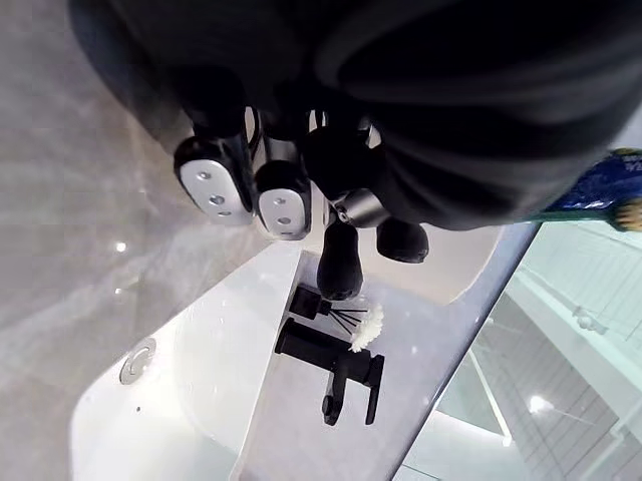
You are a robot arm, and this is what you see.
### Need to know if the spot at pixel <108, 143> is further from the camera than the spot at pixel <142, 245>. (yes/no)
No.

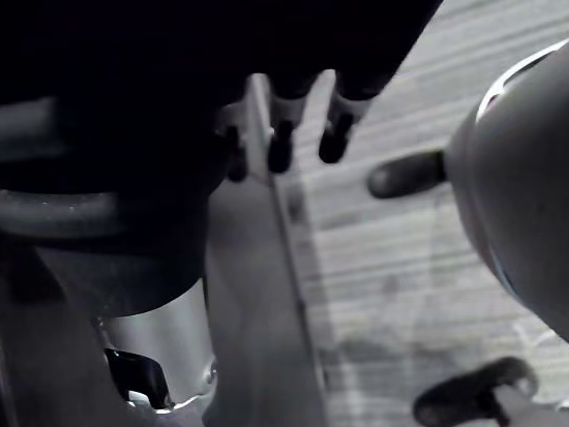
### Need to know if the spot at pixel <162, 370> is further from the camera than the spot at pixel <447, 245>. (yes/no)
No.

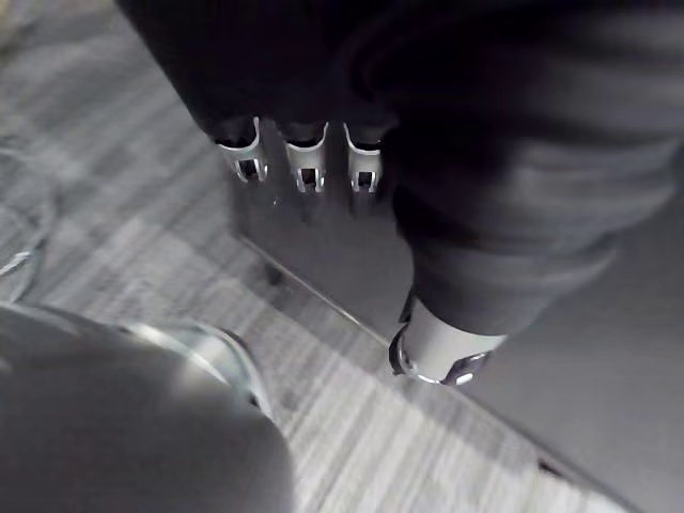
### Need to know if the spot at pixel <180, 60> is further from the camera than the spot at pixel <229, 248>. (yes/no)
No.

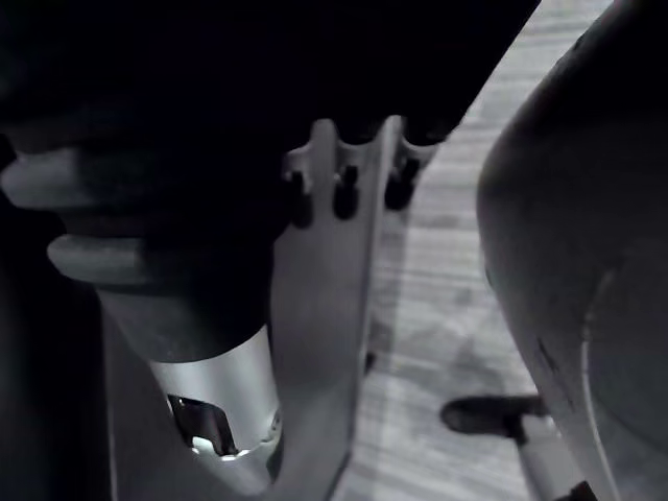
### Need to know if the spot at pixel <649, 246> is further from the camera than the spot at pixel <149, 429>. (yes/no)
No.

